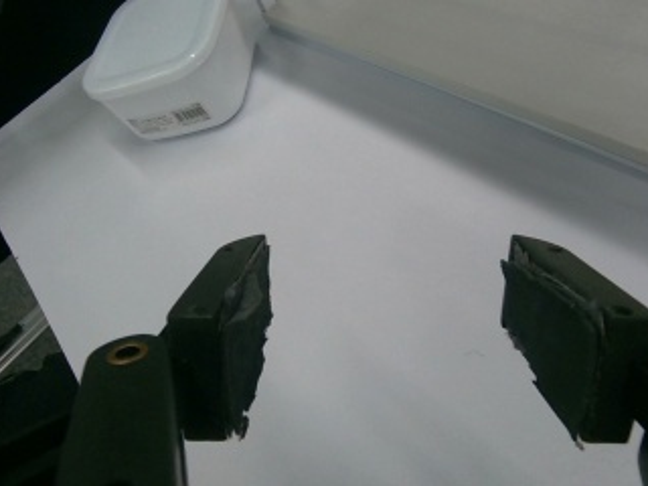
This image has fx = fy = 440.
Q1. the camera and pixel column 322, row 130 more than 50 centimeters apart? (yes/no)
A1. no

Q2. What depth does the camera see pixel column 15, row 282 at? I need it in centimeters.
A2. Roughly 139.6 centimeters.

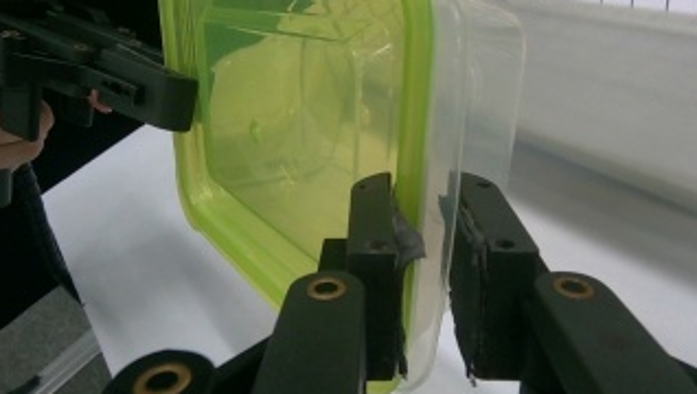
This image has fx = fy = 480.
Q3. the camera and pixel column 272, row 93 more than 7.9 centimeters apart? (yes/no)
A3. yes

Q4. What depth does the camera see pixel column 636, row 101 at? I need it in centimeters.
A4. Roughly 28.8 centimeters.

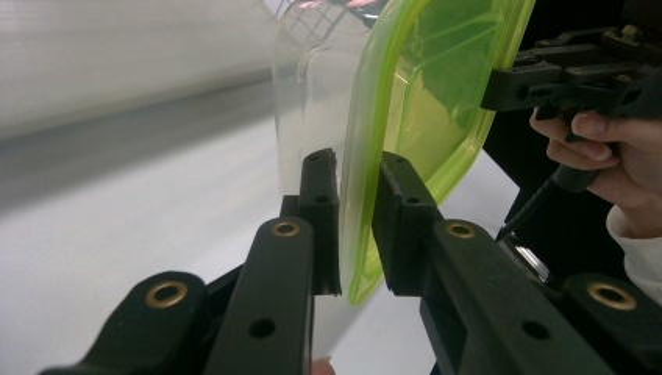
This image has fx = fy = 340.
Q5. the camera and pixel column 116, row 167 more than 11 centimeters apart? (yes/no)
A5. yes

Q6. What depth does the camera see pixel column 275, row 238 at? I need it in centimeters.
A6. Roughly 7.3 centimeters.

